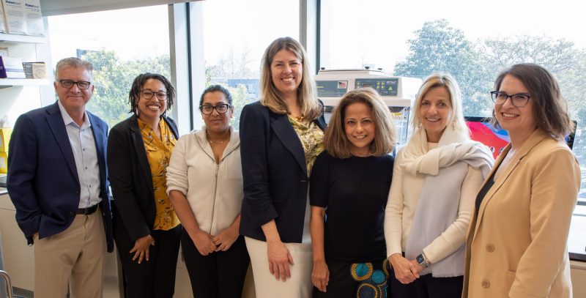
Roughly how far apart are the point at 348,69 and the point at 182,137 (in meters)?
0.92

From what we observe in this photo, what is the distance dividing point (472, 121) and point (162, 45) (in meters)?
2.55

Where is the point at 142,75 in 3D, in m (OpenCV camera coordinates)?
(-0.77, -0.37, 2.06)

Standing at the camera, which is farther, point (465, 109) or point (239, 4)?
point (239, 4)

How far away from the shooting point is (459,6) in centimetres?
251

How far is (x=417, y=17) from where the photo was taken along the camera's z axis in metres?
2.63

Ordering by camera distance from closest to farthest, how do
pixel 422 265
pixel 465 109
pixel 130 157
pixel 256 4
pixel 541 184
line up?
pixel 541 184 → pixel 422 265 → pixel 130 157 → pixel 465 109 → pixel 256 4

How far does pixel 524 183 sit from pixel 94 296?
2109mm

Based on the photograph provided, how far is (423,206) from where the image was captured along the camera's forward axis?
1.48 meters

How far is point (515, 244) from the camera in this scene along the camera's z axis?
122 cm

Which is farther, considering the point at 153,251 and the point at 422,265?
the point at 153,251

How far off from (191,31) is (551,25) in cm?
253

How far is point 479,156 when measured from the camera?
4.72ft

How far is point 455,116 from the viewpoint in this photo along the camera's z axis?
153 cm

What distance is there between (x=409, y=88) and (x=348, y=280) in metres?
1.03

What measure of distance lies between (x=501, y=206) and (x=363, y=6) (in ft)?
6.44

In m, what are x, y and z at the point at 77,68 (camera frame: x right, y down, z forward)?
(-1.07, -0.40, 2.01)

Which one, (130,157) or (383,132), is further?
(130,157)

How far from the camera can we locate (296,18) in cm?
299

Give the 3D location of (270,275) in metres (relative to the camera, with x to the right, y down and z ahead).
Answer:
(-0.09, 0.52, 1.66)

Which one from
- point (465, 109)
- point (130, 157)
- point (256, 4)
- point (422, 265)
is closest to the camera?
point (422, 265)

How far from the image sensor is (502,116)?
128cm

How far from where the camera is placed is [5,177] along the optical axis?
289 centimetres
